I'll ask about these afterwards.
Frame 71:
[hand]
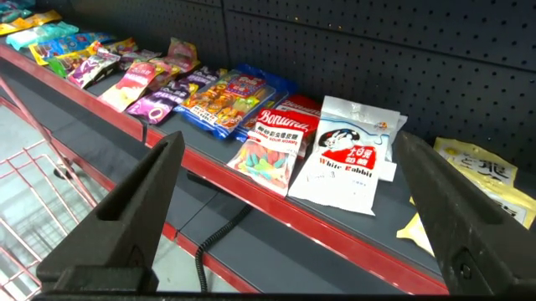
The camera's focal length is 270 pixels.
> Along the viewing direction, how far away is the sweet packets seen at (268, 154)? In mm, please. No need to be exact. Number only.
494
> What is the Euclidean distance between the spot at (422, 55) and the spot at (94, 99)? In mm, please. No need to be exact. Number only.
735
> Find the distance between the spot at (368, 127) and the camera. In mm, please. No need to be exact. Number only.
501
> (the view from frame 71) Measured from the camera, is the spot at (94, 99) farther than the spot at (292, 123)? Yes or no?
Yes.
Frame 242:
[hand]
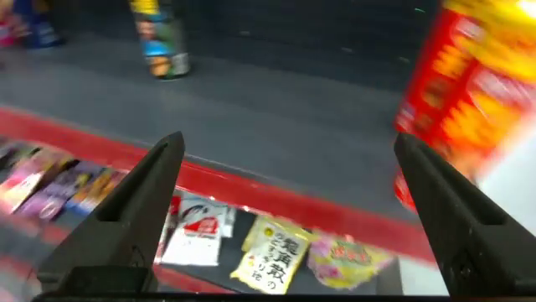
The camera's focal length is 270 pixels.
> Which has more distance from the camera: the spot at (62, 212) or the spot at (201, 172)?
spot at (62, 212)
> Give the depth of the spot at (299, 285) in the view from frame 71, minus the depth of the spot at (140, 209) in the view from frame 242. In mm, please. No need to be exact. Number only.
649
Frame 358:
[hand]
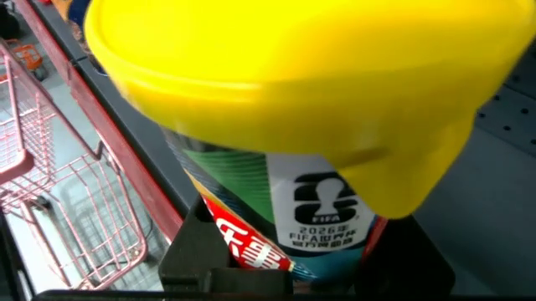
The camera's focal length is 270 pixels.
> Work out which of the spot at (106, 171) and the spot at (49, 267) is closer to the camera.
spot at (49, 267)
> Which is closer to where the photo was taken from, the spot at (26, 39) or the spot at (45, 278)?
spot at (45, 278)
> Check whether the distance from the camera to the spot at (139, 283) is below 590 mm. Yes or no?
No.
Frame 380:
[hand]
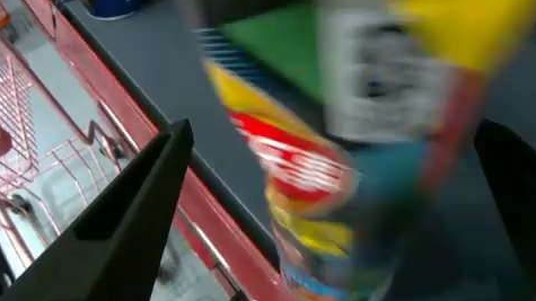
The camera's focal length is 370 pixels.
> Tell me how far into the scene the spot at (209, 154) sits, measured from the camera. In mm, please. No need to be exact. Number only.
256
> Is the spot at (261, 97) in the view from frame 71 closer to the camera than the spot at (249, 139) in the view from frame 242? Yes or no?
No.
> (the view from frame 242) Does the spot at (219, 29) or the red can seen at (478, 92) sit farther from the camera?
spot at (219, 29)
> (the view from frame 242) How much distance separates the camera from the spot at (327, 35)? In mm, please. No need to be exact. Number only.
479
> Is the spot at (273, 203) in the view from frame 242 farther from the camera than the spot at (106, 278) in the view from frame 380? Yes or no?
Yes.
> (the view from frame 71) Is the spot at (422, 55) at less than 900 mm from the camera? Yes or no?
Yes.
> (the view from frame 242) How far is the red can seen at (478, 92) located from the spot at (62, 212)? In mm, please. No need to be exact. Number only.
927
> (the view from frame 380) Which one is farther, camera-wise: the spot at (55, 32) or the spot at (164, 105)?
spot at (55, 32)
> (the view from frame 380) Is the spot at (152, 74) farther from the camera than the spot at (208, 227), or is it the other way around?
spot at (152, 74)
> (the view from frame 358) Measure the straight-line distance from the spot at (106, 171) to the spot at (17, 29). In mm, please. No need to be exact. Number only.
1725
